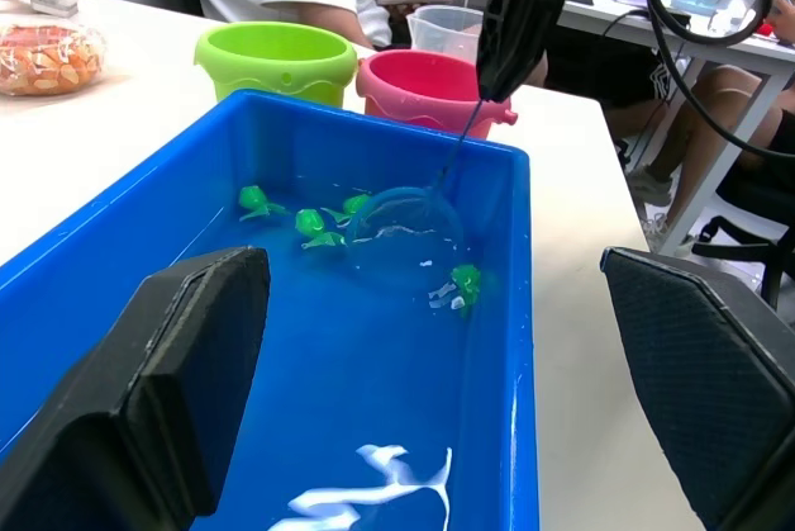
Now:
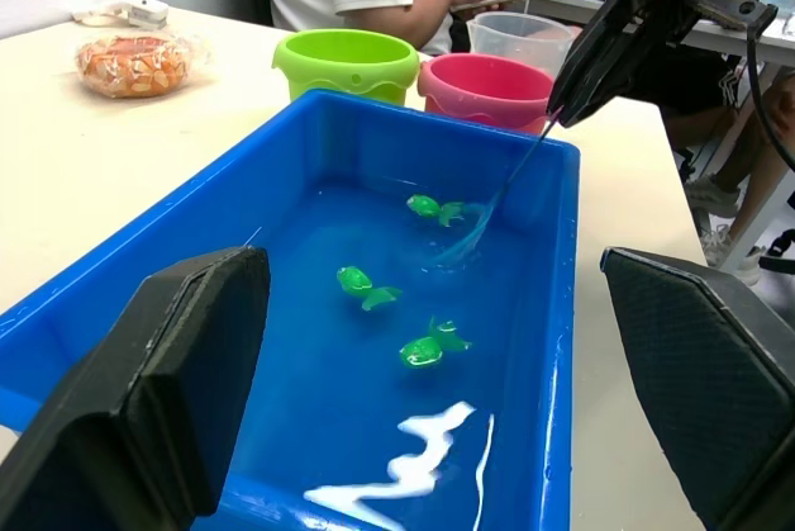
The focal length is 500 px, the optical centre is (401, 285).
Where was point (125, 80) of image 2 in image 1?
[26, 76]
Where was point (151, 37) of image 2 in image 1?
[56, 26]
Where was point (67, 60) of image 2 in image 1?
out of view
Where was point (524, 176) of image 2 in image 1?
[472, 182]
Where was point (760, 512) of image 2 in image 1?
on the gripper
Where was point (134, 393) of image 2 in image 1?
on the gripper
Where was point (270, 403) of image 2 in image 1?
hidden
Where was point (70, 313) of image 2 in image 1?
out of view
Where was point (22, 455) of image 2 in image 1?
on the gripper
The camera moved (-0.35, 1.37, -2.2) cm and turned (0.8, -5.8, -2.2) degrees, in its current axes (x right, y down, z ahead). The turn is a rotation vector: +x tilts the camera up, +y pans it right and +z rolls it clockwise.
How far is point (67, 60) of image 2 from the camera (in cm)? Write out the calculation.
Same point in image 1: out of view, so can't triangulate
Depth by eye ≈ 55.5 cm
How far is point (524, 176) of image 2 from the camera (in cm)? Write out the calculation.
Same point in image 1: (472, 182)
Lens distortion: small
Corrected for the turn = (472, 182) rotated by (-0.8, 5.8, 2.2) degrees = (528, 191)
Shift in y = 191 - 176 = 15 px
Pixels from centre = 191 - 285 = -94 px
Depth = (focal length * move down - pixels from centre * move ahead) / shift = (500 * 1.37 - (-94) * (-2.2)) / 15 = (685 - 206.8) / 15 = 478.2 / 15 = 31.9 cm
